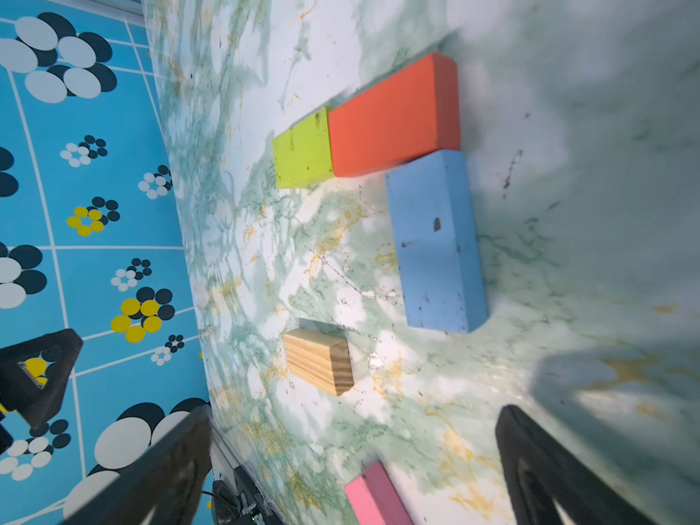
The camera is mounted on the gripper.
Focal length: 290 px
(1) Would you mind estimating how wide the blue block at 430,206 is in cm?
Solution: 2.9 centimeters
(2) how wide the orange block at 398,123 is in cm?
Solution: 3.1 centimeters
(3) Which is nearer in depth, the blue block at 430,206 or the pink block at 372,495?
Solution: the blue block
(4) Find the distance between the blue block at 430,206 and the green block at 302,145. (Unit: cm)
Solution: 8.9 centimeters
